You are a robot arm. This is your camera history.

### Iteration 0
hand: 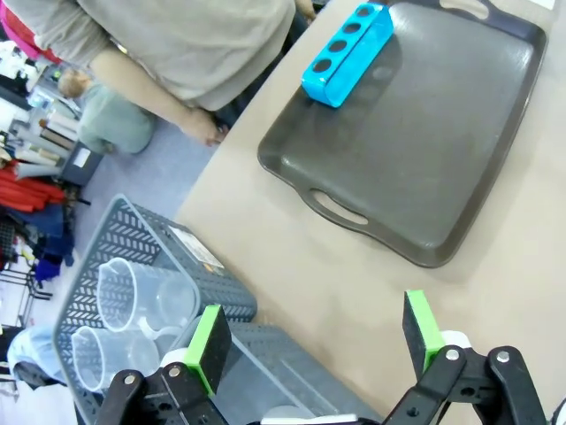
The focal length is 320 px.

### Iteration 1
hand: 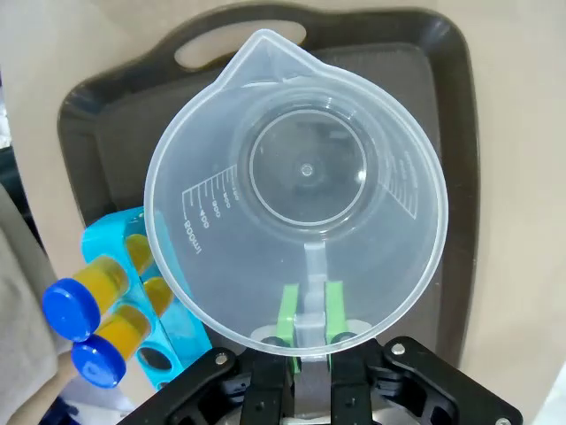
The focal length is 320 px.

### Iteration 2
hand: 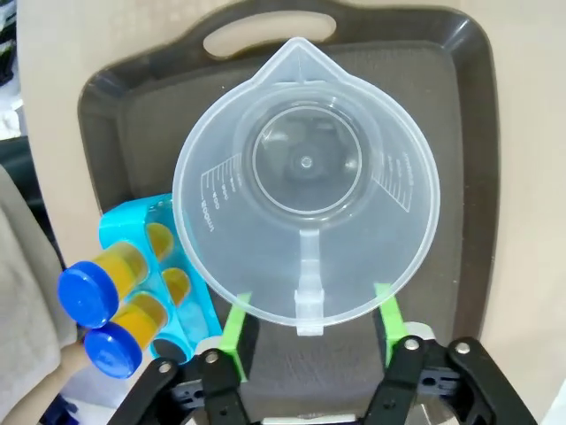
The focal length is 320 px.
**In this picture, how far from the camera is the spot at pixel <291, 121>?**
Somewhere near 20.3 cm.

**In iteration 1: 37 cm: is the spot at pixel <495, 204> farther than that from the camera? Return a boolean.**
False

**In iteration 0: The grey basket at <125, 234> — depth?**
It's roughly 43.3 cm from the lens.

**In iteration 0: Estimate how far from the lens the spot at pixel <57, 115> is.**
Around 202.5 cm.

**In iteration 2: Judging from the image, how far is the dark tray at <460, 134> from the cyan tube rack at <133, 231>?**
Estimated: 22.9 cm.

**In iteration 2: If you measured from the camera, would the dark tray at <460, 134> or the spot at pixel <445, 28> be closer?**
The spot at pixel <445, 28> is nearer the lens.

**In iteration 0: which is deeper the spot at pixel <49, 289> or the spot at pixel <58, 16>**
I think the spot at pixel <49, 289>.

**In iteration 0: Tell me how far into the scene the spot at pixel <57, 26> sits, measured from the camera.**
36.8 cm from the camera.

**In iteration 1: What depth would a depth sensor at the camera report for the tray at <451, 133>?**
Depth: 19.5 cm.

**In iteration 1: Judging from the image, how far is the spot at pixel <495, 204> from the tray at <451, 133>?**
Roughly 8.0 cm.

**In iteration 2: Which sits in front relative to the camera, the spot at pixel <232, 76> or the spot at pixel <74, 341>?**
It looks like the spot at pixel <232, 76> is nearer.

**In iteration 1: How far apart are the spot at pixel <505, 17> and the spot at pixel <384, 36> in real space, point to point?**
Somewhere around 11.3 cm.

